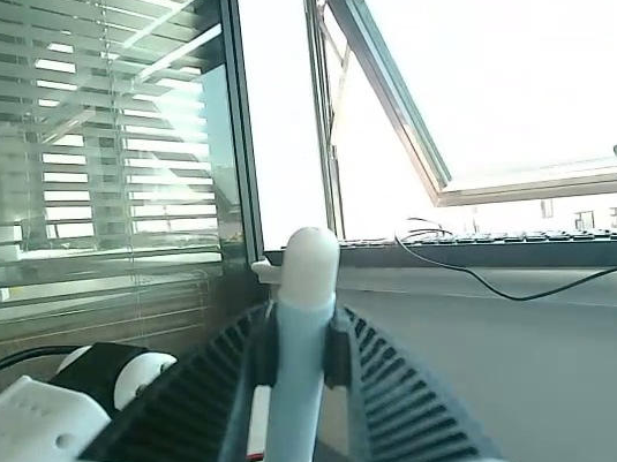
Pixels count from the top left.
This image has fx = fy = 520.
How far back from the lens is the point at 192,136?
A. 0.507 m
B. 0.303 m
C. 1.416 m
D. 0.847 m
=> D. 0.847 m
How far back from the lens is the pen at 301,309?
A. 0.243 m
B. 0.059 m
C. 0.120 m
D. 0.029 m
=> C. 0.120 m
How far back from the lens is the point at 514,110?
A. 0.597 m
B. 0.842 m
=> B. 0.842 m
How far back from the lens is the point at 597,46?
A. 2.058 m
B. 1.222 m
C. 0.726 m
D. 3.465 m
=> C. 0.726 m
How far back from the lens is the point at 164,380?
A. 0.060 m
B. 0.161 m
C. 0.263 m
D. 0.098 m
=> D. 0.098 m
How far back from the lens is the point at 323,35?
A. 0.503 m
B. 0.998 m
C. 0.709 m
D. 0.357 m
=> B. 0.998 m
